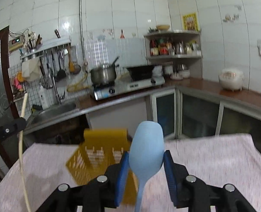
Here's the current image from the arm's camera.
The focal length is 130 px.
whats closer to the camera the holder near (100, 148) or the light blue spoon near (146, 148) The light blue spoon
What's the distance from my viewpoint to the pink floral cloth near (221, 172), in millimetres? 276 mm
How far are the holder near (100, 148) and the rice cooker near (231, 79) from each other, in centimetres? 117.1 cm
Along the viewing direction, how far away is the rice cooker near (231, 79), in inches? 35.2 in
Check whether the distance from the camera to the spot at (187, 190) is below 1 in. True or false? False
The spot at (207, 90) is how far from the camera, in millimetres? 1023 mm
